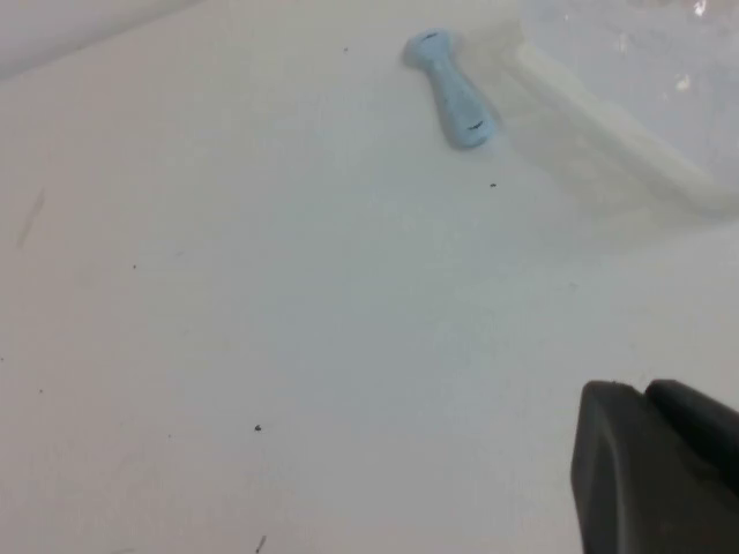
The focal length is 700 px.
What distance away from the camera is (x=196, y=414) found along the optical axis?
0.326 metres

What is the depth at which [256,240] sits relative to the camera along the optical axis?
1.283 ft

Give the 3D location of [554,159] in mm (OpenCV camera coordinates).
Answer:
(96, -66, 372)

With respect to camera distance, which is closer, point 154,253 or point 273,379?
point 273,379

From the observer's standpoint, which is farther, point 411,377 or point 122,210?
point 122,210

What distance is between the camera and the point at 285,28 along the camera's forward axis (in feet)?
1.762

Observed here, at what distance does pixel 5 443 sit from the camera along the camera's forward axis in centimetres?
34.5

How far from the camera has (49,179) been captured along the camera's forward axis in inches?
18.73

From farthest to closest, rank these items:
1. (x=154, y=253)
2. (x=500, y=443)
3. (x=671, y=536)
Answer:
(x=154, y=253)
(x=500, y=443)
(x=671, y=536)

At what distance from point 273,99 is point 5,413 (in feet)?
0.836

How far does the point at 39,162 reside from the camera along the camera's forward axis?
0.491m

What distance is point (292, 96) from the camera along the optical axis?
18.72 inches

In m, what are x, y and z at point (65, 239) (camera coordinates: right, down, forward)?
(-0.188, -0.027, 0.433)

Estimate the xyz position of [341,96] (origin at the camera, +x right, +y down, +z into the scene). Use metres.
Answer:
(-0.020, -0.123, 0.461)

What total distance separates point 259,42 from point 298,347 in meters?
0.295

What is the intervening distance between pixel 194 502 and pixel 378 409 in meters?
0.086

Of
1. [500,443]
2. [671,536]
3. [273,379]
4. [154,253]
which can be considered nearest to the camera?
[671,536]

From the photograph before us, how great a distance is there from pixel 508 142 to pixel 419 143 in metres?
0.052

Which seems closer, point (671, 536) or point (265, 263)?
point (671, 536)

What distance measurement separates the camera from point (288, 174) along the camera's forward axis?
0.423m

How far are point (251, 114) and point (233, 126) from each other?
0.015m

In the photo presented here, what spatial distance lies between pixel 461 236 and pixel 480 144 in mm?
68

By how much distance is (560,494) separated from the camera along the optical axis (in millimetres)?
258
